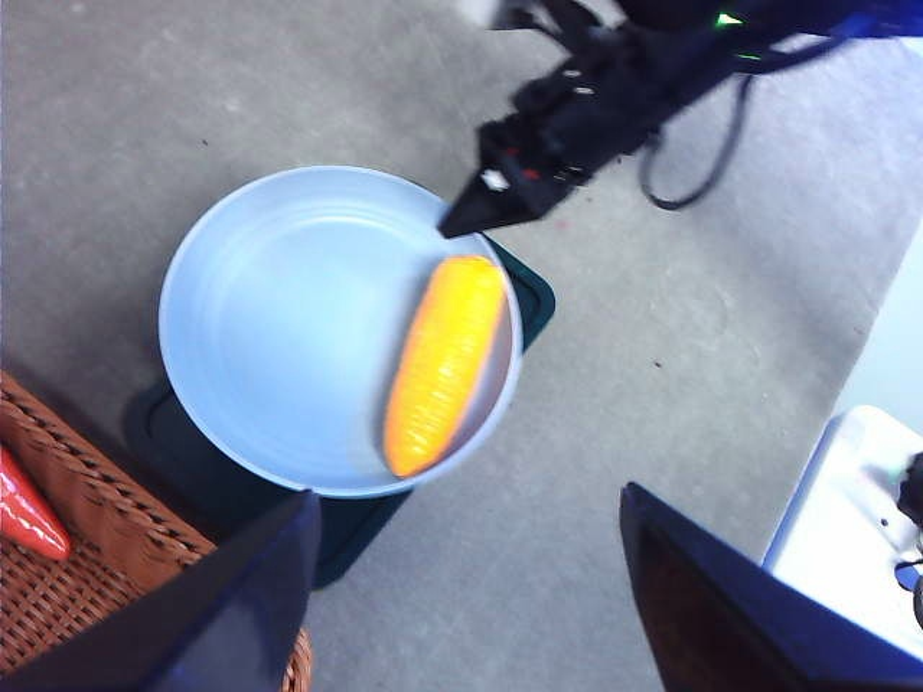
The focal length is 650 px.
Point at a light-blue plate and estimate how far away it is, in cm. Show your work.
Position in the image: (296, 281)
Endpoints: (340, 167), (340, 496)
Span in the image = 496 - 167 = 329 px
True span: about 21.4 cm
Depth = focal length * true span / span in the image = 650 * 21.4 / 329 = 42.3 cm
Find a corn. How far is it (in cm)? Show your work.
Position in the image: (450, 338)
Endpoints: (401, 476), (480, 256)
Span in the image = sqrt((480 - 401)^2 + (476 - 256)^2) = 234 px
True span: about 15.0 cm
Depth = focal length * true span / span in the image = 650 * 15.0 / 234 = 41.7 cm
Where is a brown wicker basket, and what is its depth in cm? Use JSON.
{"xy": [133, 544], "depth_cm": 33.8}
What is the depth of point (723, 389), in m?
0.50
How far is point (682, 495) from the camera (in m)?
0.46
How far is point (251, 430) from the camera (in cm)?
39.0
